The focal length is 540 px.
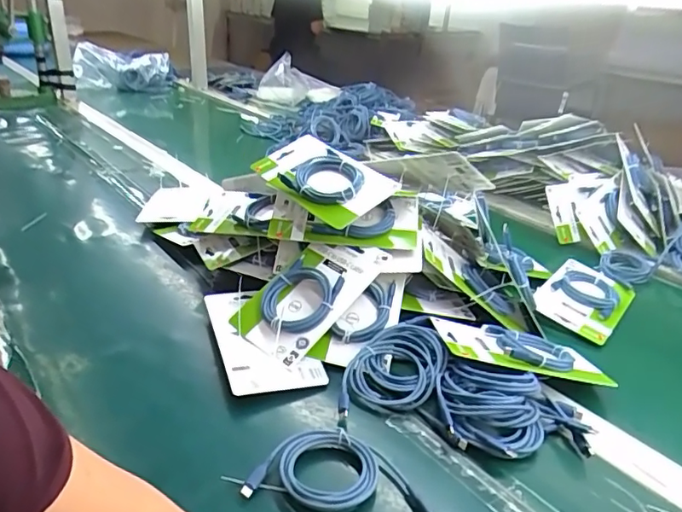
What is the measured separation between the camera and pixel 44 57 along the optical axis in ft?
5.091

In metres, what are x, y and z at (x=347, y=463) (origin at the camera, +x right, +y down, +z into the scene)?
(0.005, 0.181, 0.473)

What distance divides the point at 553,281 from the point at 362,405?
376 mm

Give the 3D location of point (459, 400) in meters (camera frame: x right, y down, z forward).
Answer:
(0.111, 0.137, 0.519)

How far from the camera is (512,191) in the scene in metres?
1.098

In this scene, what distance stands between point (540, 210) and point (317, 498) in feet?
2.658

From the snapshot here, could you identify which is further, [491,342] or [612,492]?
[491,342]

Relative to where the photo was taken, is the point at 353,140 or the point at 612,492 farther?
the point at 353,140

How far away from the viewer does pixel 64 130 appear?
1.394 meters

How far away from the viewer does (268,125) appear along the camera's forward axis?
1.559 meters

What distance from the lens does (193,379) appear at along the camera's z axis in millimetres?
559

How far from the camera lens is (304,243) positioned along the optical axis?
653 mm

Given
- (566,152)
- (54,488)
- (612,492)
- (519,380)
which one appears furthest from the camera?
(566,152)

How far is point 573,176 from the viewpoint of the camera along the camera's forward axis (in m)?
0.993

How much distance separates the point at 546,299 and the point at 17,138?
1394 millimetres

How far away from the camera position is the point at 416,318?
0.633 meters

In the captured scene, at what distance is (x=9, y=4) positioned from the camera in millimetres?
1440

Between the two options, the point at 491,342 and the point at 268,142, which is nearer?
the point at 491,342

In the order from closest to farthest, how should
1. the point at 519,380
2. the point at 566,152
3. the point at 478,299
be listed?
1. the point at 519,380
2. the point at 478,299
3. the point at 566,152

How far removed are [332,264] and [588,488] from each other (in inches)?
13.21

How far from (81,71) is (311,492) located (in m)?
1.775

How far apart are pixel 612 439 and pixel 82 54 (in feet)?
6.370

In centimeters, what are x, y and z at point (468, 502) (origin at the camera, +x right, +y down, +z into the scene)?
(10.3, 19.9, 44.4)
